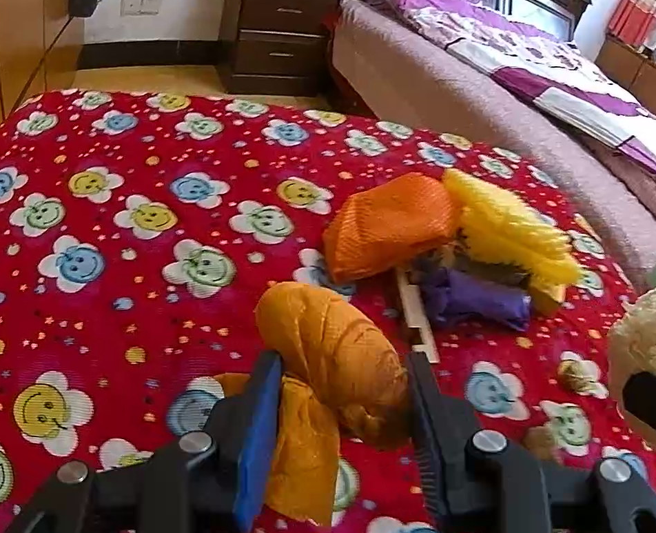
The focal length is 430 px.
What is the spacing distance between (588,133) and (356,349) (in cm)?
109.2

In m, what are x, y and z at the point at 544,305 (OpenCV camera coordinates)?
(0.144, 0.027, 0.257)

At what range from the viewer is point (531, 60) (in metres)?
1.449

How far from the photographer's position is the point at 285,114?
373 millimetres

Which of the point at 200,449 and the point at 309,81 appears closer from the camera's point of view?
the point at 200,449

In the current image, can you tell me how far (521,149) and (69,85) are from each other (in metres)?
1.600

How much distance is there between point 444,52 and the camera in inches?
47.76

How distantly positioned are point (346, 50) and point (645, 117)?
1458 mm

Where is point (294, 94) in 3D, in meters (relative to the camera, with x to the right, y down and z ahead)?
(-0.149, -0.739, 1.717)

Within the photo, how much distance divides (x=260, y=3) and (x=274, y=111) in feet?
4.392

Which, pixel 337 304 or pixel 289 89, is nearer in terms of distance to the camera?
pixel 337 304

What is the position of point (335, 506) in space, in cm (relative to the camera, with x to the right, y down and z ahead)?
(0.2, 9.7, 15.2)

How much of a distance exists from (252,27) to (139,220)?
1509mm

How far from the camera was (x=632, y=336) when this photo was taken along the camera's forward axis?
0.480ft

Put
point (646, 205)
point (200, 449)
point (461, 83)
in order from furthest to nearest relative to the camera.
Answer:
point (461, 83) → point (646, 205) → point (200, 449)

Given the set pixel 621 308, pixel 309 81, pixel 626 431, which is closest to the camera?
pixel 626 431

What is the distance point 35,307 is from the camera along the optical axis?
0.178 m

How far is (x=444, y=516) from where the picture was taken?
0.064 meters

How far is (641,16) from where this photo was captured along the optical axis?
2.177 meters

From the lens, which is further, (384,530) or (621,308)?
(621,308)

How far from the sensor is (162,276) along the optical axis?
21.5 centimetres

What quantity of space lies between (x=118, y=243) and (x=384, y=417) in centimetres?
18.7

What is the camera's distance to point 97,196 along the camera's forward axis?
0.244m
